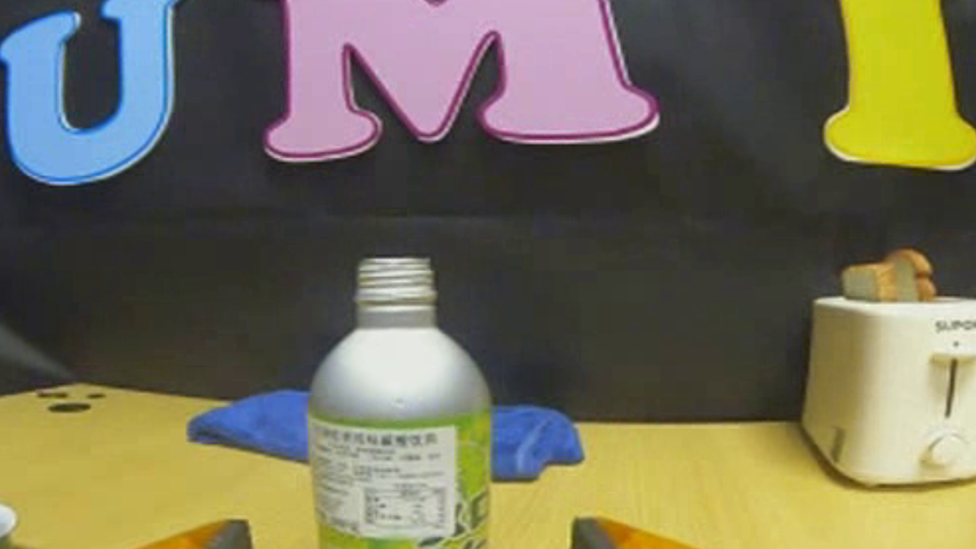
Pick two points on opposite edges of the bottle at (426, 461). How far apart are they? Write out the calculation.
True size ≈ 7.2 cm
Edges: (307, 461), (492, 461)
Size in pixels = 492 - 307 = 185 px
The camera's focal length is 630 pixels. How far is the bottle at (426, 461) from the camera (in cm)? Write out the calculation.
Depth = focal length × true size / size in pixels = 630 × 7.2 / 185 = 24.5 cm
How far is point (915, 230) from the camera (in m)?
0.475
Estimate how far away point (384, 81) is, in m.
0.580
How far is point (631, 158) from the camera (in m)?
0.545
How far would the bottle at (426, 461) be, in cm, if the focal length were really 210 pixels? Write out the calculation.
Depth = focal length × true size / size in pixels = 210 × 7.2 / 185 = 8.2 cm
